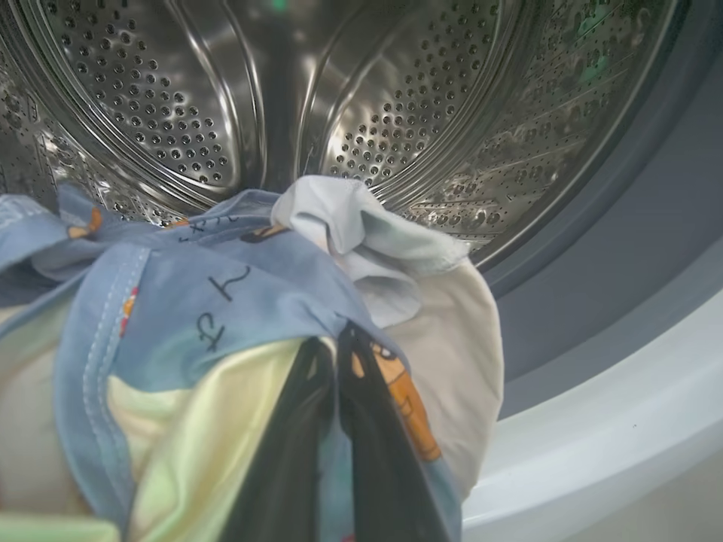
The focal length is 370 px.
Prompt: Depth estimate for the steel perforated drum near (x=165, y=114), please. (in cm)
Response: 39.2

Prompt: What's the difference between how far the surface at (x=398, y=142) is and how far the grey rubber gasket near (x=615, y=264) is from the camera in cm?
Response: 28.9

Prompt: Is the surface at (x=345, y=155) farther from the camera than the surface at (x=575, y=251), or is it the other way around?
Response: surface at (x=345, y=155)

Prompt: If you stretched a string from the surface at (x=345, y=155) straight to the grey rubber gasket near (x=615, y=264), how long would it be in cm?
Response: 34.0

